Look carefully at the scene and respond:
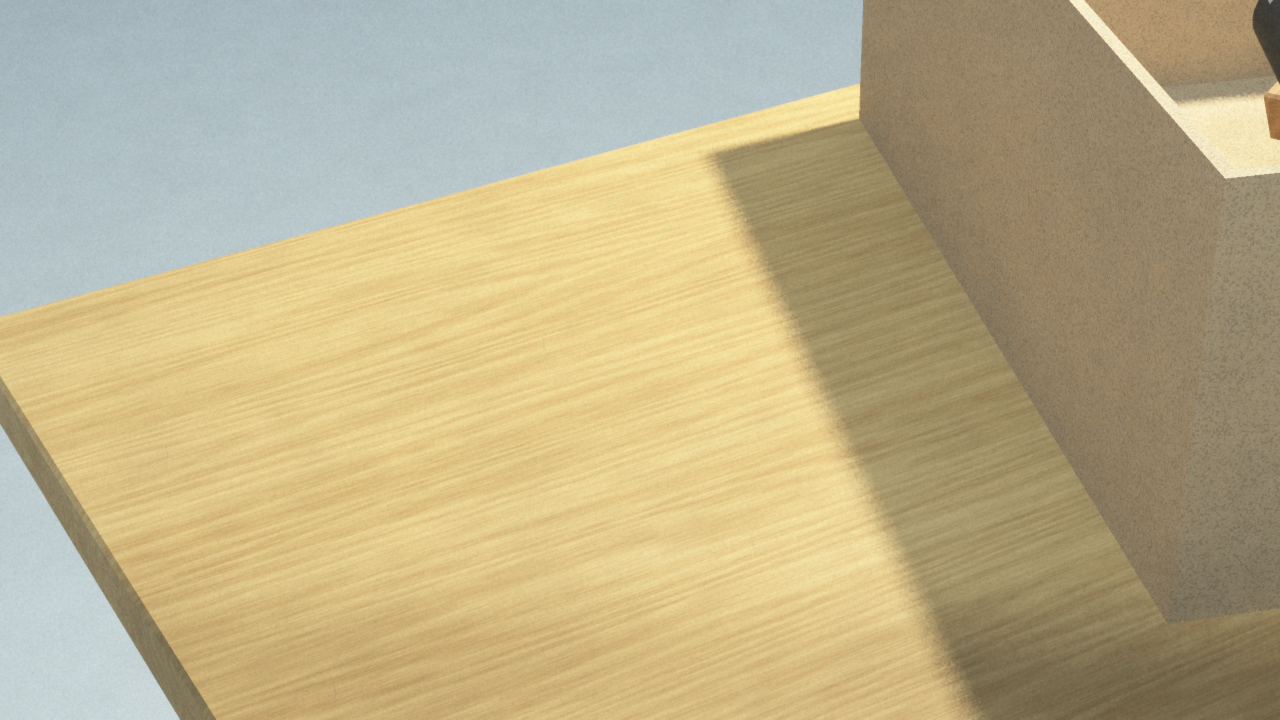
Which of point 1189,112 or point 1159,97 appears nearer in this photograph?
point 1159,97

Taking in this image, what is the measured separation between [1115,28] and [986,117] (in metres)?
0.224

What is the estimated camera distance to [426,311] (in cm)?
96.9

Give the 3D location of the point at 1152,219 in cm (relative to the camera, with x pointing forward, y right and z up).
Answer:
(75.5, 16.8, 4.6)

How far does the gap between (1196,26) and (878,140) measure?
0.172m

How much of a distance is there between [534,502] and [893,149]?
0.302 meters

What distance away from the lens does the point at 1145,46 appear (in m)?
1.121

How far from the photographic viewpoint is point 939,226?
3.286 ft

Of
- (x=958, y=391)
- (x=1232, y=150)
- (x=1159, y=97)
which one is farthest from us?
(x=1232, y=150)

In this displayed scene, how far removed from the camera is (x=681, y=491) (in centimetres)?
85.5

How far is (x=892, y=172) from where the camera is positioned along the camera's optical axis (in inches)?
42.05

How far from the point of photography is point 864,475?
0.861 metres

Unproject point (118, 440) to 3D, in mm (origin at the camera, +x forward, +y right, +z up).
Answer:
(890, -201, -31)

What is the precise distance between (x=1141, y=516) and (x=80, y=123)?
2016 mm

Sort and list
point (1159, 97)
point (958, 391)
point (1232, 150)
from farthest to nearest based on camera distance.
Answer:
point (1232, 150)
point (958, 391)
point (1159, 97)

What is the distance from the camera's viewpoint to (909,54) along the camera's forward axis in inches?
40.07

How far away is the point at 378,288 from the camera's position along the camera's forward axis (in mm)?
986

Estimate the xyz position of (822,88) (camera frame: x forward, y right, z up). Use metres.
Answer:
(2.658, 0.210, 0.313)

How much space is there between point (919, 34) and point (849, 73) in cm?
170.8

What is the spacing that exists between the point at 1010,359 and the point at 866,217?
135 mm

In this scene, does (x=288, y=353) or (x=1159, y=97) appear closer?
(x=1159, y=97)

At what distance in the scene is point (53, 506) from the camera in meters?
0.896

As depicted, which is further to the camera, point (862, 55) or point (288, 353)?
point (862, 55)
